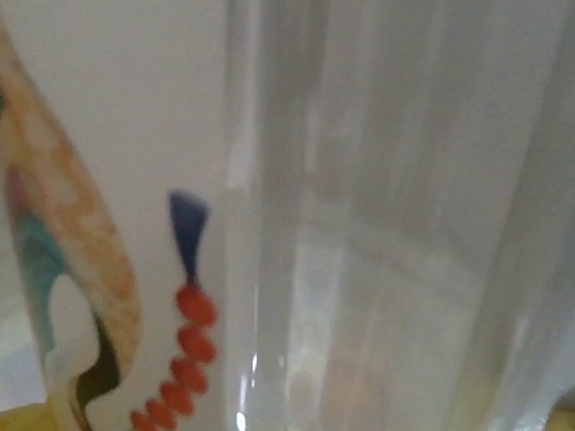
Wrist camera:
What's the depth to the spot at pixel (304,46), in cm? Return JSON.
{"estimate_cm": 8.9}

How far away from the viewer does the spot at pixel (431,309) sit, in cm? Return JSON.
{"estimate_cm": 9.0}

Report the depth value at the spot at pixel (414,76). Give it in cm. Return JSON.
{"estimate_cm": 8.1}

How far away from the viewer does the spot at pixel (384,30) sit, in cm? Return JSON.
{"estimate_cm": 8.2}

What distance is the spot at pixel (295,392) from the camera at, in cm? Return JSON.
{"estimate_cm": 11.5}

